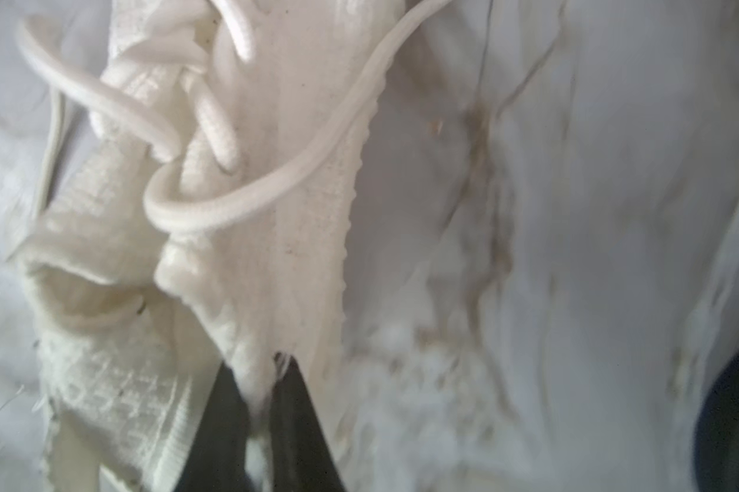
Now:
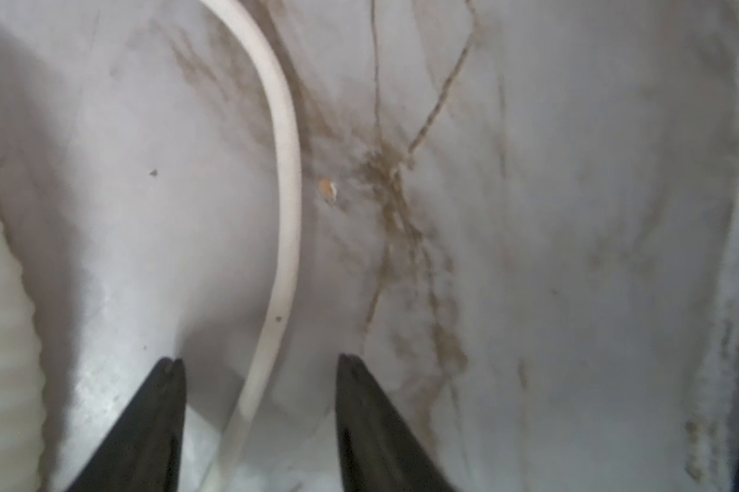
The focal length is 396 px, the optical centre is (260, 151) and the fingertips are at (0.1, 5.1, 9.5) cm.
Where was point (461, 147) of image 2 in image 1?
[536, 116]
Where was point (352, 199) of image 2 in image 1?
[451, 137]
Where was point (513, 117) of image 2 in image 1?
[578, 102]
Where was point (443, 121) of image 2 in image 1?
[526, 95]
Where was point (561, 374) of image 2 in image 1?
[581, 292]
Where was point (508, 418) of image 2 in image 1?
[534, 314]
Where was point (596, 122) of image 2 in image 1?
[641, 116]
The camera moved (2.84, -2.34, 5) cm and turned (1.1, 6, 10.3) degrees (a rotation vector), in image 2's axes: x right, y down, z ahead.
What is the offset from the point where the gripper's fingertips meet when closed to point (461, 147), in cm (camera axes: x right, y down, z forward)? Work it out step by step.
In image 1: (536, 116)
Lens distortion: small
Without the rotation = (536, 116) rotated by (-1.1, -6, -10.3) degrees = (469, 83)
Disparity in y = 83 − 147 = -64 px
Pixels from centre = 83 − 151 = -68 px
Depth = (focal length × move down − pixels from centre × move ahead) / disparity = (396 × (-2.34) − (-68) × 5) / (-64) = (-926.64 − (-340)) / (-64) = -586.64 / (-64) = 9.2 cm
Right of the camera = (x − centre x) × depth / focal length = (461 − 260) × 9.2 / 396 = 4.7 cm
Down from the camera = (y − centre y) × depth / focal length = (147 − 151) × 9.2 / 396 = -0.1 cm
From the fingertips = (right, down, depth) − fingertips = (4.7, -0.1, 9.2) − (0.1, 5.1, 9.5) = (4.6, -5.2, -0.3) cm
Is that point where the fingertips would close? no
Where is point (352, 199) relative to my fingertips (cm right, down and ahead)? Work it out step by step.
In image 1: (451, 137)
Lens distortion: small
Without the rotation = (451, 137) rotated by (-1.1, -6, -10.3) degrees = (398, 116)
Disparity in y = 116 − 199 = -83 px
Pixels from centre = 116 − 151 = -35 px
Depth = (focal length × move down − pixels from centre × move ahead) / disparity = (396 × (-2.34) − (-35) × 5) / (-83) = (-926.64 − (-175)) / (-83) = -751.64 / (-83) = 9.1 cm
Right of the camera = (x − centre x) × depth / focal length = (352 − 260) × 9.1 / 396 = 2.1 cm
Down from the camera = (y − centre y) × depth / focal length = (199 − 151) × 9.1 / 396 = 1.1 cm
From the fingertips = (right, down, depth) − fingertips = (2.1, 1.1, 9.1) − (0.1, 5.1, 9.5) = (2.0, -4.0, -0.4) cm
Is that point where the fingertips would close? no
